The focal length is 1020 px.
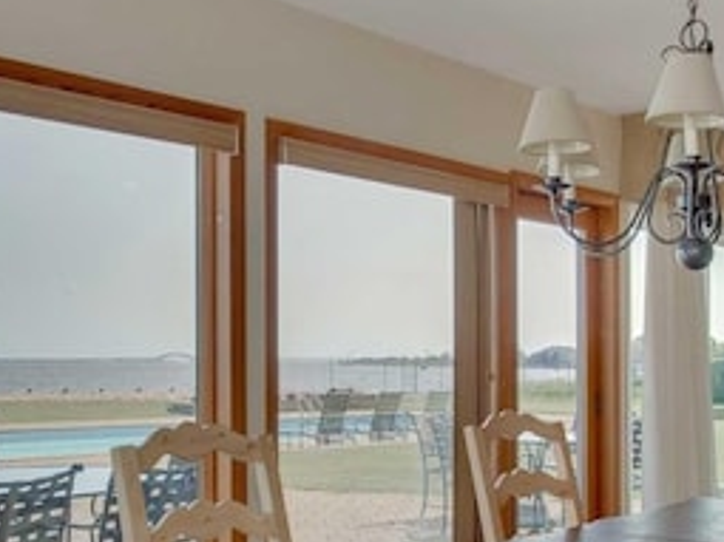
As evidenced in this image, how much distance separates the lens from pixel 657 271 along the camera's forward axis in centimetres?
527

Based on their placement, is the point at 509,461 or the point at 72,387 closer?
the point at 72,387

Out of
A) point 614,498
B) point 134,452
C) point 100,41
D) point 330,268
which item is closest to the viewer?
point 134,452

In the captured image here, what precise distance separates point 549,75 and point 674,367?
1689 millimetres

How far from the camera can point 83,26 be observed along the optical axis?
3.08 metres

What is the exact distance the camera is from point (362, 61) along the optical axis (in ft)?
13.0

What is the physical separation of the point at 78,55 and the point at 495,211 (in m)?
2.17

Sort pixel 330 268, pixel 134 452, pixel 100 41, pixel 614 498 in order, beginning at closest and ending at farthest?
pixel 134 452
pixel 100 41
pixel 330 268
pixel 614 498

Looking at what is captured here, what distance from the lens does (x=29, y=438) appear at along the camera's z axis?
316 centimetres

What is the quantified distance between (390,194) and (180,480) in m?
1.51

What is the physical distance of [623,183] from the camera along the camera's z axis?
17.4 ft

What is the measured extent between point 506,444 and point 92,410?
1.87 m

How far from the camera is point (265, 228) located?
3556mm

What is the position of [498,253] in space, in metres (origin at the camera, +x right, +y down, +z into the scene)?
(0.61, -0.07, 4.64)

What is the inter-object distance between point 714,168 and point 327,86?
1.80 meters

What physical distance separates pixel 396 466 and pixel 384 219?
3.43ft

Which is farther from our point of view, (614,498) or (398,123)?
(614,498)

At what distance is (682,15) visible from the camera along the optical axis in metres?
3.79

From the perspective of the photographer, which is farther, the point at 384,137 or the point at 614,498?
the point at 614,498

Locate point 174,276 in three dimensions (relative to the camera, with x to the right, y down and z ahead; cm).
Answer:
(-64, 2, 346)

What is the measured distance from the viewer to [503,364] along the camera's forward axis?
4.59m

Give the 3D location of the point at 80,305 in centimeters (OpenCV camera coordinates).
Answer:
(-90, 11, 325)

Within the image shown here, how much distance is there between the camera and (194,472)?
11.3 feet
